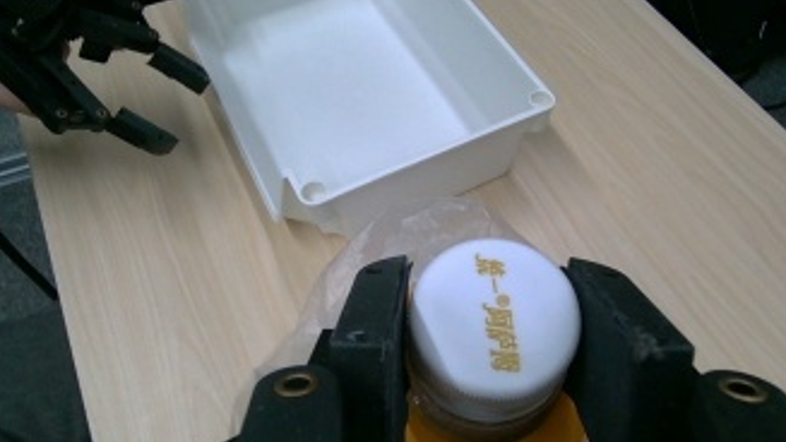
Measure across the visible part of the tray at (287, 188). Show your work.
Actual span ≈ 22.3 cm
Edge pixels: (227, 119), (484, 17)
Apparent span = √((484 - 227)² + (119 - 17)²) = 277 px
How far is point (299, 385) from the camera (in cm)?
6.9
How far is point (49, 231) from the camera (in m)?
0.402
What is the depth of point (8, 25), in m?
0.309
